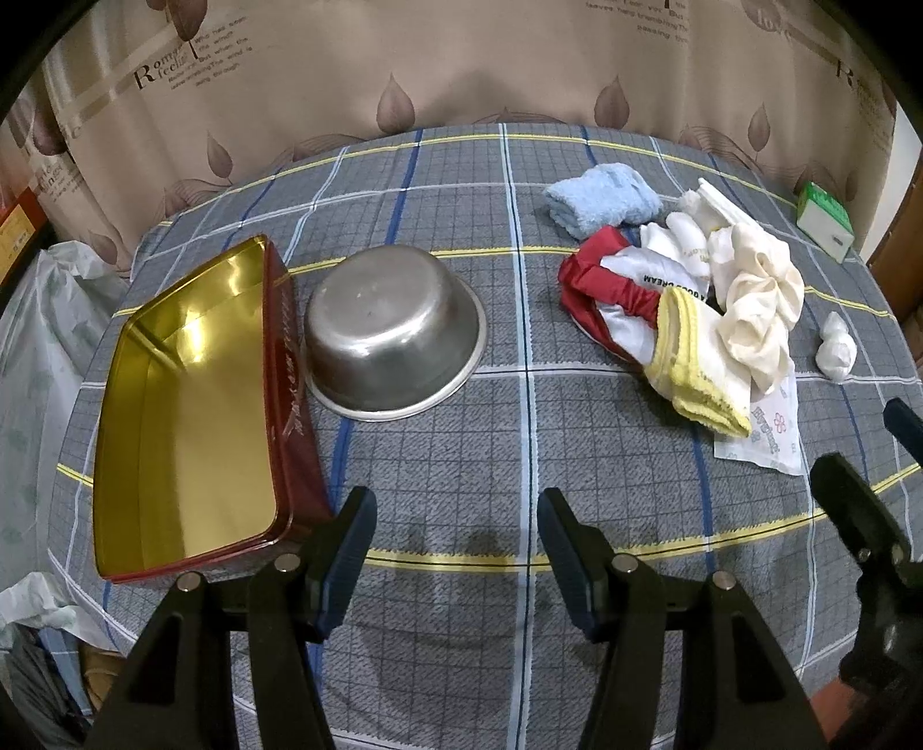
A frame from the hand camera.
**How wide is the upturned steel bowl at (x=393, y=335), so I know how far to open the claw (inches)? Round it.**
4 inches

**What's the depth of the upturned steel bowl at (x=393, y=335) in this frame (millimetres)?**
180 millimetres

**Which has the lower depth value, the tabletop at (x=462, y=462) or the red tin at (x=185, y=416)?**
the tabletop

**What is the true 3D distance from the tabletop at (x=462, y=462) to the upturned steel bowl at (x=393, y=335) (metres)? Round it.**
0.08 metres

